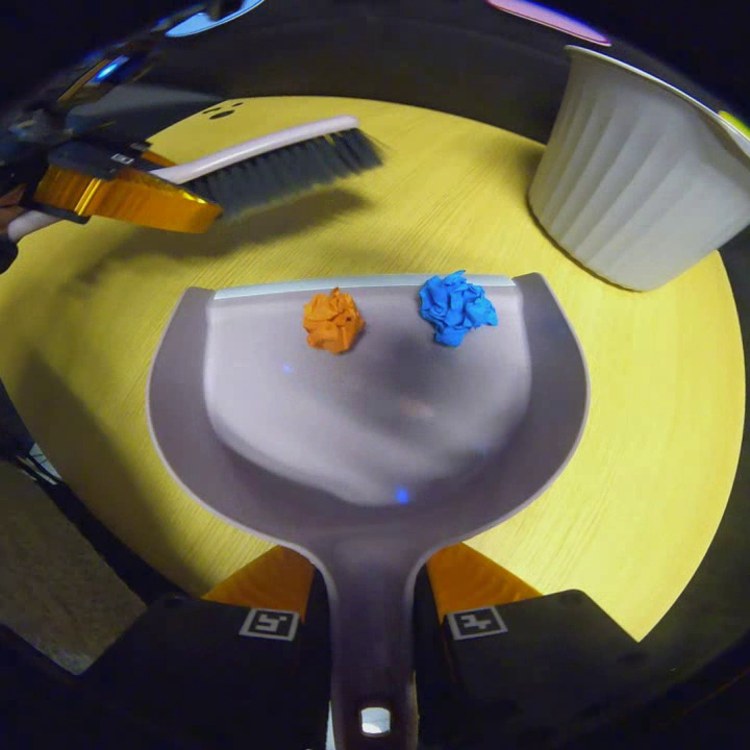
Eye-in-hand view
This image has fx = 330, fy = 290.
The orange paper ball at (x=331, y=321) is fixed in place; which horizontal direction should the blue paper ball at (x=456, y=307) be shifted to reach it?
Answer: left
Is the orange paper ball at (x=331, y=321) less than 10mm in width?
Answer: no
